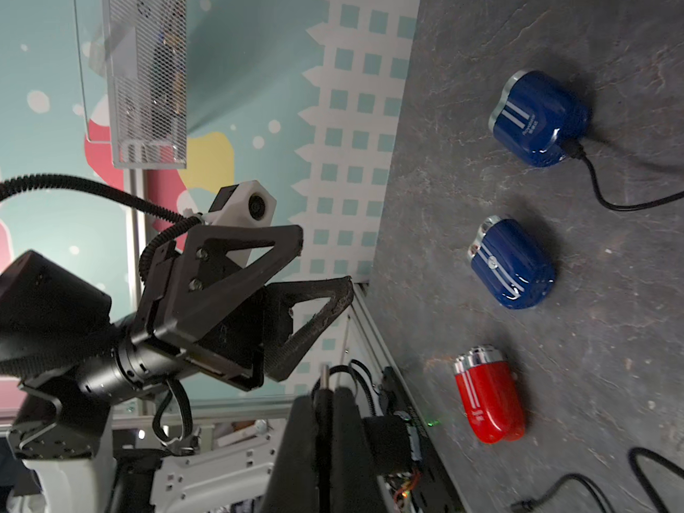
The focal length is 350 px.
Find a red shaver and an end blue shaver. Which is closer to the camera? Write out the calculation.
Red shaver: at (485, 380), depth ~ 30.2 cm
End blue shaver: at (540, 114), depth ~ 25.6 cm
Compare the depths: 25.6 < 30.2
Closer: end blue shaver
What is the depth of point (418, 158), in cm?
50.1
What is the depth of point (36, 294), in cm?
21.0
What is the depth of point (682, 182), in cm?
19.6
